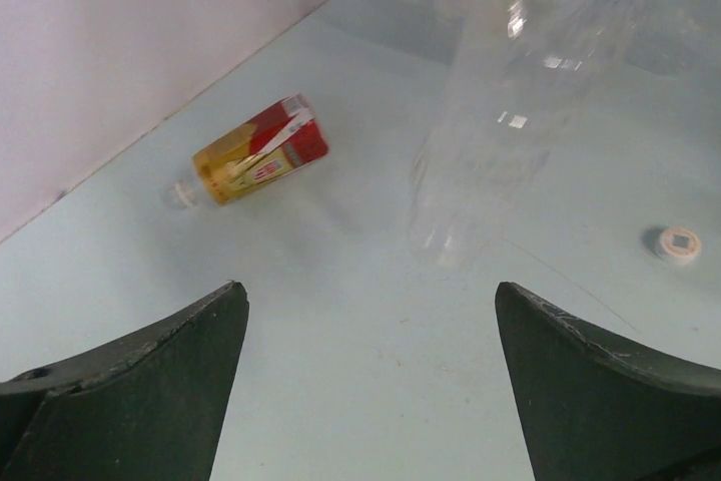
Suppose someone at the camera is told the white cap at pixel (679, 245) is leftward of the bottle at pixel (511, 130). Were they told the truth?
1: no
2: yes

1

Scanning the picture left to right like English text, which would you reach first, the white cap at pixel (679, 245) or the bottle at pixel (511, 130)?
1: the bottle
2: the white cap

1

